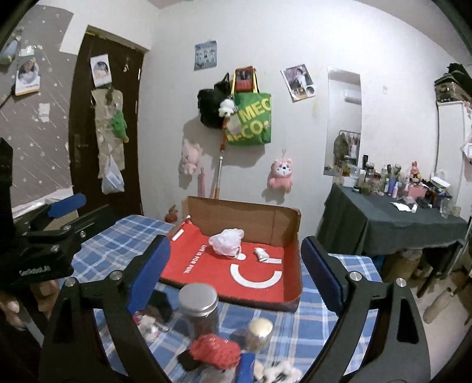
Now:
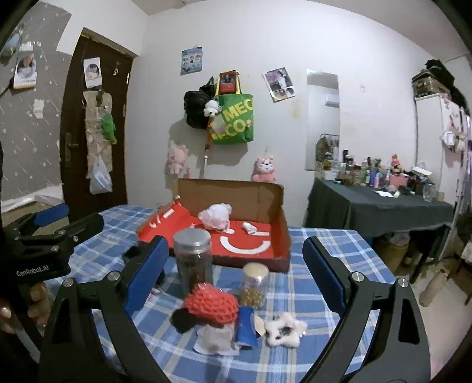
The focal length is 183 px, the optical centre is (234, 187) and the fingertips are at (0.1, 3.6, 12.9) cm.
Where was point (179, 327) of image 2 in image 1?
[185, 365]
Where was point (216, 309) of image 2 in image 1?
[219, 359]
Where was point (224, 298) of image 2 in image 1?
[228, 348]
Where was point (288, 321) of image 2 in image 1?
[285, 368]
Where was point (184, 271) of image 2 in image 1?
[190, 324]
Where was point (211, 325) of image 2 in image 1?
[214, 368]
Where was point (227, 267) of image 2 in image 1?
[235, 305]
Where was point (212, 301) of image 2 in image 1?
[216, 352]
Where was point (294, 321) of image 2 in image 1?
[291, 369]
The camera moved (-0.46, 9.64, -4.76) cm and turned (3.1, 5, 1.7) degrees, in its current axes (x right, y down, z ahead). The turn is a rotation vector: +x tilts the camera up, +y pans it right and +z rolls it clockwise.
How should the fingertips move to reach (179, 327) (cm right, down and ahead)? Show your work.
Same point in image 1: (185, 365)
Lens distortion: too large to triangulate
Depth by eye: about 19.4 cm
Right of the camera: about -7.9 cm
Down from the camera: about 19.8 cm
Offset = (right, down, depth) - fingertips = (-7.9, 19.8, 19.4) - (0.1, 3.6, 12.9) = (-8.0, 16.2, 6.5) cm
Would the fingertips close on that exact spot? no
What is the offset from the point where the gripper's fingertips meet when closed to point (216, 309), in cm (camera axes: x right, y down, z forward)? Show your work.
Same point in image 1: (219, 359)
Lens distortion: too large to triangulate
Depth by eye: about 20.9 cm
Right of the camera: about -2.4 cm
Down from the camera: about 16.7 cm
Offset = (right, down, depth) - fingertips = (-2.4, 16.7, 20.9) - (0.1, 3.6, 12.9) = (-2.5, 13.1, 8.0) cm
Would the fingertips close on that exact spot? no
